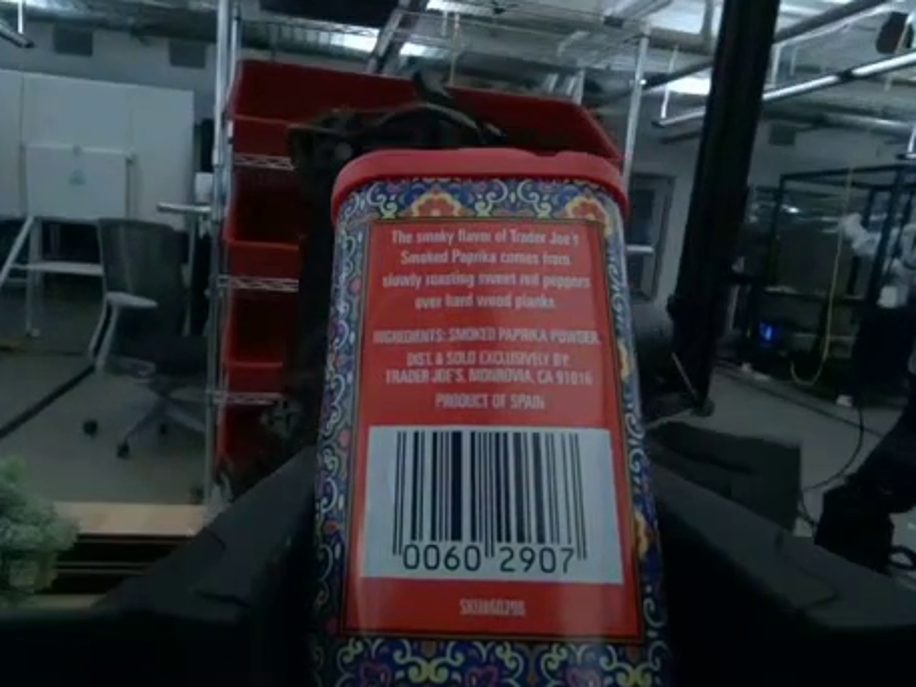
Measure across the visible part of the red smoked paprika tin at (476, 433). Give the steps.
Actual size: about 4.3 cm
Edges: (321, 433), (642, 435)
Size in the image = sqrt((642 - 321)^2 + (435 - 433)^2) = 321 px
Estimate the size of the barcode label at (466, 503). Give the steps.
Actual size: about 3.1 cm
Edges: (366, 501), (617, 506)
Size in the image = sqrt((617 - 366)^2 + (506 - 501)^2) = 251 px
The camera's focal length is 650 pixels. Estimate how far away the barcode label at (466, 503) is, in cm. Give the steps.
Depth = focal length * actual size / size in the image = 650 * 3.1 / 251 = 8.0 cm
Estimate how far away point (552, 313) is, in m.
0.090
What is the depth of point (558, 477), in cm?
8.1
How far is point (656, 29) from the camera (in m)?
4.439
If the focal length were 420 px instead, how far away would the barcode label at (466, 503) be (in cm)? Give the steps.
Depth = focal length * actual size / size in the image = 420 * 3.1 / 251 = 5.2 cm
